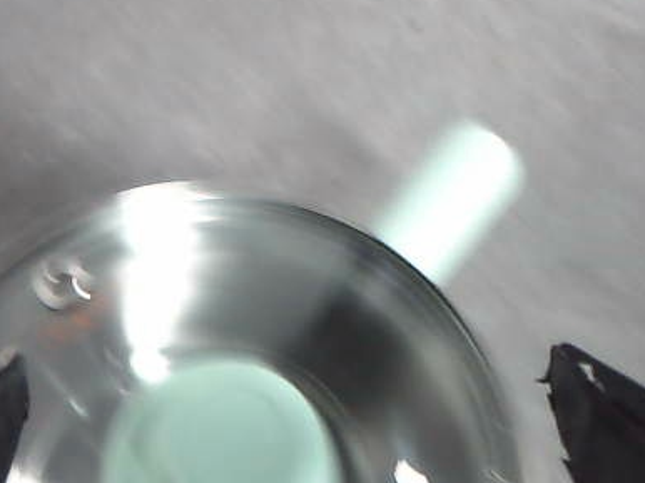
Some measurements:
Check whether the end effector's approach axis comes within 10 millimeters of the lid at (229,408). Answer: no
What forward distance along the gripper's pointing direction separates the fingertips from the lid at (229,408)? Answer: 0.029 meters
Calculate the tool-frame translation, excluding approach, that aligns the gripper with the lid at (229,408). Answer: left 0.014 meters and down 0.029 meters
